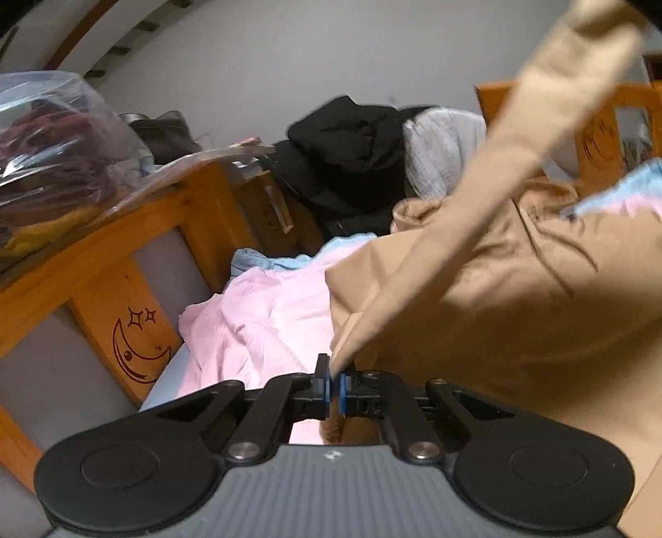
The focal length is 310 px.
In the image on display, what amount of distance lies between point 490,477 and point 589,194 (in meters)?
0.626

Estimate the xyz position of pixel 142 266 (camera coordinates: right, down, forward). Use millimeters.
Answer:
(-283, -24, 375)

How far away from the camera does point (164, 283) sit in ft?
1.366

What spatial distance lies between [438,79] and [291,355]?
2092 mm

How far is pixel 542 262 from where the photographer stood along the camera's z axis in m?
0.290

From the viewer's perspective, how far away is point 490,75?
5.032 feet

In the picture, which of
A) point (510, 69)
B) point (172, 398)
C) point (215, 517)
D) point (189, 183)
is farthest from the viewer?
point (510, 69)

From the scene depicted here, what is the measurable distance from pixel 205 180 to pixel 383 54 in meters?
1.828

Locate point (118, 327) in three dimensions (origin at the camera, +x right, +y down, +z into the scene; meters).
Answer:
(-0.278, 0.056, 0.310)

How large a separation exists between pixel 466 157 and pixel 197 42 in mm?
2311

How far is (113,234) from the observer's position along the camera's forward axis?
1.059ft

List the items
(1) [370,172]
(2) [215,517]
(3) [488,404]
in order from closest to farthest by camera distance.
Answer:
(2) [215,517]
(3) [488,404]
(1) [370,172]

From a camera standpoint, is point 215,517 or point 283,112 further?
point 283,112

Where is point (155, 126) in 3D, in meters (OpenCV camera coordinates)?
(-0.322, -0.275, 0.414)

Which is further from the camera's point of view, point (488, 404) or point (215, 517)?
point (488, 404)

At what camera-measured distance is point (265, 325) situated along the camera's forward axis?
1.108ft

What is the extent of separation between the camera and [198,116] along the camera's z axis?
1946 mm

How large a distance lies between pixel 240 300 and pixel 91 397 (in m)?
0.242

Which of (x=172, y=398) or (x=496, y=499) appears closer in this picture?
(x=496, y=499)

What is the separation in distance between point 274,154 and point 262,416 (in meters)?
0.871

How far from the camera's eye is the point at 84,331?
265 millimetres

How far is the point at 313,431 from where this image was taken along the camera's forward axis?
20.4 centimetres

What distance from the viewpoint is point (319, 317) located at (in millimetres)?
330
